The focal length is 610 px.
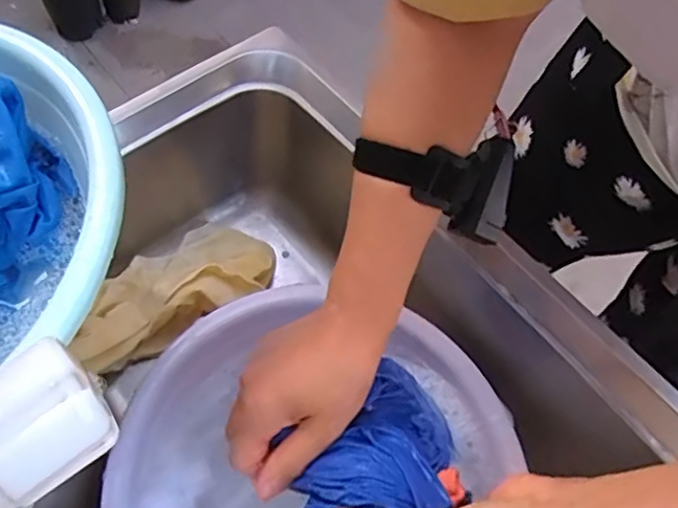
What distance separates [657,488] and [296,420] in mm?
195

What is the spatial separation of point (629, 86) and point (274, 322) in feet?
1.19

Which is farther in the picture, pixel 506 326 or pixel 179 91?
pixel 506 326

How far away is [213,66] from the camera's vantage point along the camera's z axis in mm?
541

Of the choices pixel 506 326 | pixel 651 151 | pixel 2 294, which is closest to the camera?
pixel 2 294

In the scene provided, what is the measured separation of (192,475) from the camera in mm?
522

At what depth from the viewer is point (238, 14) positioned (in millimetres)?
1720

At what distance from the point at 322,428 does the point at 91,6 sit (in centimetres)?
140.4

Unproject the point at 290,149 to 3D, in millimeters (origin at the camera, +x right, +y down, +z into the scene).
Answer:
(-53, -115, 645)

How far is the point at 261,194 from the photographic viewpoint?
68.3 centimetres

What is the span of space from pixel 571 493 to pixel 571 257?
0.44 m

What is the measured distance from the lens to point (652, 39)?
11.99 inches

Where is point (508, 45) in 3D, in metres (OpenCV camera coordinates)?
(0.099, -0.124, 0.353)

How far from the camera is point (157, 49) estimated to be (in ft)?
5.17

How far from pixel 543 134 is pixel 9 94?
1.607 ft

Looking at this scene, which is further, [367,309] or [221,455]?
[221,455]

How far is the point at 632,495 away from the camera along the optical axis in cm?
32.7

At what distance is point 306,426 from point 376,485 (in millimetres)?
53

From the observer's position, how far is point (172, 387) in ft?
1.74

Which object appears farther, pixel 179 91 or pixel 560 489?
pixel 179 91

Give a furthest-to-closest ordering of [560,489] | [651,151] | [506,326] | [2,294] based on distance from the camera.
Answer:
[506,326] > [651,151] > [2,294] > [560,489]

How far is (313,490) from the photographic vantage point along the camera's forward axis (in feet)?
1.29

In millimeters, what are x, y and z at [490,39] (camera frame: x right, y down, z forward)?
(87, -125, 346)
